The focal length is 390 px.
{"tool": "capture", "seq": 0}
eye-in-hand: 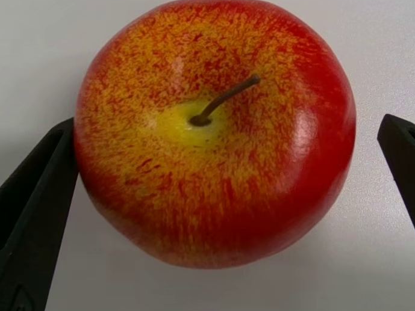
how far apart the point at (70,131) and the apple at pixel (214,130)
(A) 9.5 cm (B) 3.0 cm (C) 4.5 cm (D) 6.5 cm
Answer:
(C) 4.5 cm
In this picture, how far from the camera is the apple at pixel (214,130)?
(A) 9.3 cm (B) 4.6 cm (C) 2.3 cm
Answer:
(A) 9.3 cm
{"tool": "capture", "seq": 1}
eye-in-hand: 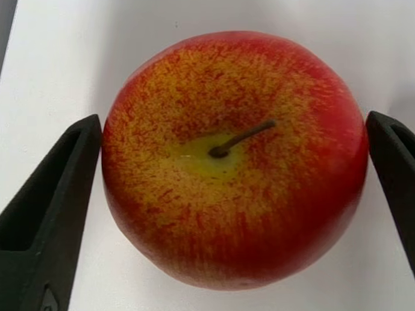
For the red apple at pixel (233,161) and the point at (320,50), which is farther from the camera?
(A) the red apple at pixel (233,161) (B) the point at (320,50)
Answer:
(B) the point at (320,50)
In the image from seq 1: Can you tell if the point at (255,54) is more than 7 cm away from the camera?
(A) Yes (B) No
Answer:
(A) Yes
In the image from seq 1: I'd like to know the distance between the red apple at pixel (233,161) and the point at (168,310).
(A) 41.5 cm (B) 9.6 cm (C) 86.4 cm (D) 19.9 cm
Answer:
(B) 9.6 cm
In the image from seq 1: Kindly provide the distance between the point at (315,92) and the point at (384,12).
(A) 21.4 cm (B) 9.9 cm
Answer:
(B) 9.9 cm
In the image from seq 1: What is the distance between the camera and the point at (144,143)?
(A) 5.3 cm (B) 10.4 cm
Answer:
(B) 10.4 cm
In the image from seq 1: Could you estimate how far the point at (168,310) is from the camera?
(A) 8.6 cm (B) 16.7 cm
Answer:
(B) 16.7 cm
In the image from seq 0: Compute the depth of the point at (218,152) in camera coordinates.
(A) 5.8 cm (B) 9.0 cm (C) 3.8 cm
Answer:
(B) 9.0 cm
